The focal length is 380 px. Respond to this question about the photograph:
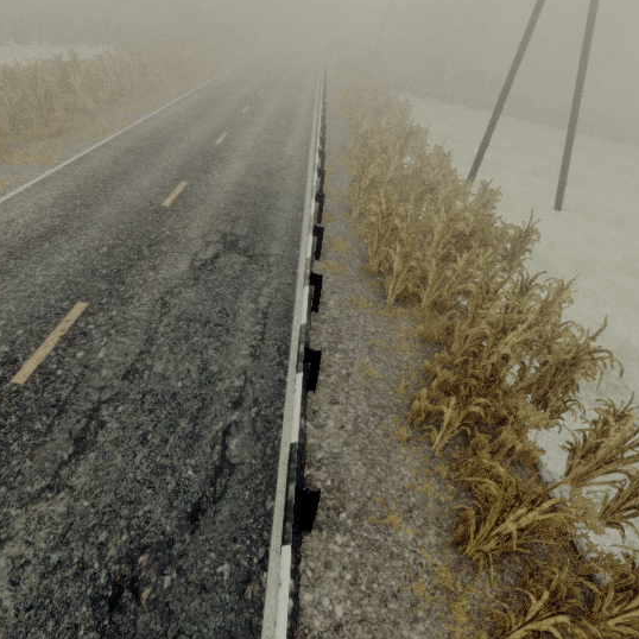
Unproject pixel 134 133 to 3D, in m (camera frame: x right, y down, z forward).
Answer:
(-6.95, -7.05, 14.15)

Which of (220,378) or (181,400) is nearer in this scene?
(181,400)

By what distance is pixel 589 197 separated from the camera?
61.1ft

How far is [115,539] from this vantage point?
13.2 feet

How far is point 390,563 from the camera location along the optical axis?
4.38m

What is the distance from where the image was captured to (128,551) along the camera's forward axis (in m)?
3.97

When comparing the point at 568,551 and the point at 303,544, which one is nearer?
the point at 303,544

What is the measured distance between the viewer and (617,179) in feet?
73.1

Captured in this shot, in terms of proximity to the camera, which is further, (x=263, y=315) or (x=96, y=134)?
(x=96, y=134)

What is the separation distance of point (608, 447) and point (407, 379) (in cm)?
290

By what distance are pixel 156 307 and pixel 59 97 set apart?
14595mm

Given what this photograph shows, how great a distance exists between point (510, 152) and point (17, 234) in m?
27.1

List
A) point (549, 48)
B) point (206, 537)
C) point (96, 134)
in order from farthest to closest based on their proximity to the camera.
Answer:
point (549, 48)
point (96, 134)
point (206, 537)

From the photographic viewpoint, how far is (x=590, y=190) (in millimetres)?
19703

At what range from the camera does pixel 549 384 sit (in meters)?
6.47

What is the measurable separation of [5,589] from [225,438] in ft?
7.55

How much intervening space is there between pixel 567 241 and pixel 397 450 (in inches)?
493

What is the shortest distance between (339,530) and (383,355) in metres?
3.10

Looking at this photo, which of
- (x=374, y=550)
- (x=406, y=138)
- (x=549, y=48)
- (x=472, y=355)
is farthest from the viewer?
(x=549, y=48)

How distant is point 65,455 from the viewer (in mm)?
4578

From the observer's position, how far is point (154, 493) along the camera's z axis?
4415 mm

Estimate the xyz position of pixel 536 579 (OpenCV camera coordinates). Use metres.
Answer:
(2.41, 2.86, 4.32)
